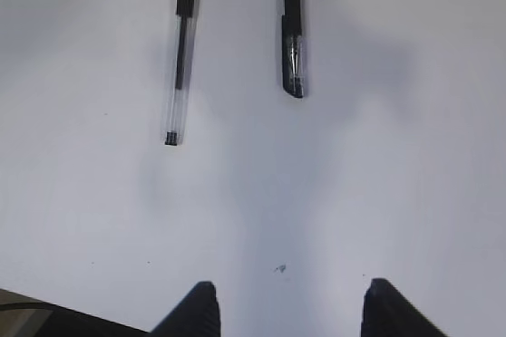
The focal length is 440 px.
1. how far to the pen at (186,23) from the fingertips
22.7 centimeters
